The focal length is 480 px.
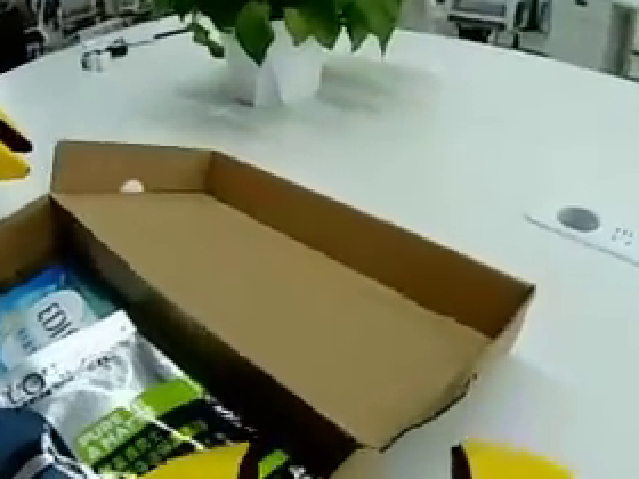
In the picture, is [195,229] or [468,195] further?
[468,195]

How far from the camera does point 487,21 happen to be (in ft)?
9.393

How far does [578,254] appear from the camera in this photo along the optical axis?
35.4cm

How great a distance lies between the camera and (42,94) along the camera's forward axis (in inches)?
36.09

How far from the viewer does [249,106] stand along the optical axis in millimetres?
681

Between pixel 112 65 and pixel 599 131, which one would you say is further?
pixel 112 65

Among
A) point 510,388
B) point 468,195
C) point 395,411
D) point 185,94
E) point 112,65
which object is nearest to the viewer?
point 395,411

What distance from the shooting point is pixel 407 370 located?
0.213 m

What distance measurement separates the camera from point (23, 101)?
904 mm

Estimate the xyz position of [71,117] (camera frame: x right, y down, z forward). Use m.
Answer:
(-0.438, -0.213, 0.748)

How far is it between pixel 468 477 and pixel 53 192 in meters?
0.331

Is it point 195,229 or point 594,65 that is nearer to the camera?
point 195,229

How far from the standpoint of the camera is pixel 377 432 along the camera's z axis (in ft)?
0.511

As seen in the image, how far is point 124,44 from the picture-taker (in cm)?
113.2

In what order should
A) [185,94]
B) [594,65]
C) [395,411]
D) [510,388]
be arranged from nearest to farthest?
[395,411]
[510,388]
[185,94]
[594,65]

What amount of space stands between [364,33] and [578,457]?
599 millimetres

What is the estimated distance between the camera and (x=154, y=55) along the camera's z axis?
1062mm

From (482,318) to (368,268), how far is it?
0.086 metres

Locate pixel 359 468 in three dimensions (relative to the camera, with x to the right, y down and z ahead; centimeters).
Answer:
(1.2, 7.6, 14.6)

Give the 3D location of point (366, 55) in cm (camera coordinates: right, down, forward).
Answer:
(8.6, -35.2, 87.0)

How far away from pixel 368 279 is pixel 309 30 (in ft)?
1.218

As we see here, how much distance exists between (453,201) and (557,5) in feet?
9.305

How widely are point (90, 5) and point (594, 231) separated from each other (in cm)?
646.4
